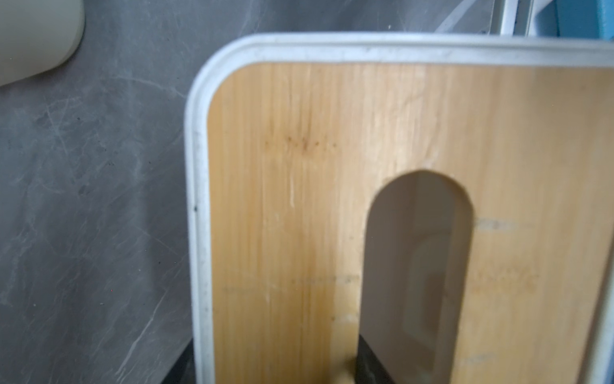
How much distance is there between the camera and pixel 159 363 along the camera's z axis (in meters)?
0.204

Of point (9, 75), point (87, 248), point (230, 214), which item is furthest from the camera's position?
point (87, 248)

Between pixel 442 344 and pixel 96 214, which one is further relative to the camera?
pixel 96 214

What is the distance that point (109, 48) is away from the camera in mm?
167

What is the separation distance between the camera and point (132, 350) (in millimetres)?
200

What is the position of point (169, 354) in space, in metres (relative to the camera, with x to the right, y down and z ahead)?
(-0.111, 0.121, 0.203)

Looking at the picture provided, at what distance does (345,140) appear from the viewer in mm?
70

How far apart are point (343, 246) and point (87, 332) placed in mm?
235

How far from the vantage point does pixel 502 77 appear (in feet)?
0.245

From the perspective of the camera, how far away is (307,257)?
73mm

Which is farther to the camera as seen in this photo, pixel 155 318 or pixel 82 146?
pixel 155 318

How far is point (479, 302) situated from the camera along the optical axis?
0.279 feet

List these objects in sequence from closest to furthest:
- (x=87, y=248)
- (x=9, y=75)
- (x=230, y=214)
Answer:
(x=230, y=214) < (x=9, y=75) < (x=87, y=248)

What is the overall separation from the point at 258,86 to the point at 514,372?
0.361ft

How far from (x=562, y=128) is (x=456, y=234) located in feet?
0.119

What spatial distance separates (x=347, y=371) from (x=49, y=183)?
224 mm

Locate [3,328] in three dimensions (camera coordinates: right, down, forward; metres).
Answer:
(-0.238, 0.101, 0.186)

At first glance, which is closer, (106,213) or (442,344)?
(442,344)

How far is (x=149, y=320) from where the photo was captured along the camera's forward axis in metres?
0.197

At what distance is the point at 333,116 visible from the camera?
0.069 metres

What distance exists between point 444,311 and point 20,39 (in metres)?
0.221

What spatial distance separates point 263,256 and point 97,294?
199mm

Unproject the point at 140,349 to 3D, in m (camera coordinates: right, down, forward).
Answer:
(-0.133, 0.118, 0.201)
